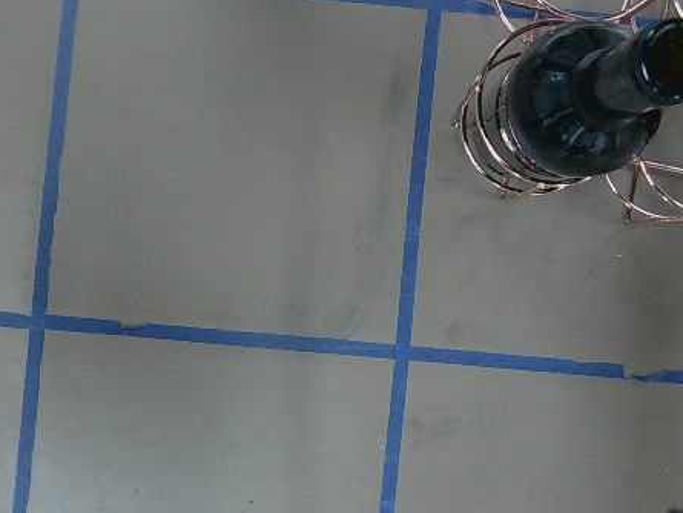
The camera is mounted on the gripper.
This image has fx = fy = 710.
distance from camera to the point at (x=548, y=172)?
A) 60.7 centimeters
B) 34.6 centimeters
B)
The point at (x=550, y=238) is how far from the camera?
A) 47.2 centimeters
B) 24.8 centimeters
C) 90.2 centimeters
A)
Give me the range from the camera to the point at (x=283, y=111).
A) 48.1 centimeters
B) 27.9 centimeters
A)
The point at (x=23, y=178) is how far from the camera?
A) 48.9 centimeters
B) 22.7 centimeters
A)
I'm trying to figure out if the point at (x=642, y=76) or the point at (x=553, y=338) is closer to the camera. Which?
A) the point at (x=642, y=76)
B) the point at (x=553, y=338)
A)
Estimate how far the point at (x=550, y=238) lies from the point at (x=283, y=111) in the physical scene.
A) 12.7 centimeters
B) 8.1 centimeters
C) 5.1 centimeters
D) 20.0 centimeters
D)
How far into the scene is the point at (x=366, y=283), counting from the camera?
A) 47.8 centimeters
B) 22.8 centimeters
A)
